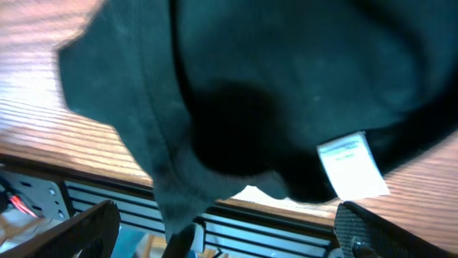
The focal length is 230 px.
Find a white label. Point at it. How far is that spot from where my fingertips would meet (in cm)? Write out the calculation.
Where the fingertips would meet: at (226, 213), depth ≈ 9.5 cm
White label: at (351, 166), depth ≈ 13.3 cm
Ahead = object depth - fingertip depth = 13.3 - 9.5 = 3.8 cm
Right of the fingertips ≈ 7.2 cm
Down from the fingertips ≈ -1.3 cm
Distance = √(ahead² + right² + down²) = √(3.8² + 7.2² + (-1.3)²) = 8.2 cm
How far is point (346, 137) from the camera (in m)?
0.14
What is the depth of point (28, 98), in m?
0.25
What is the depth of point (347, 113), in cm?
14.0
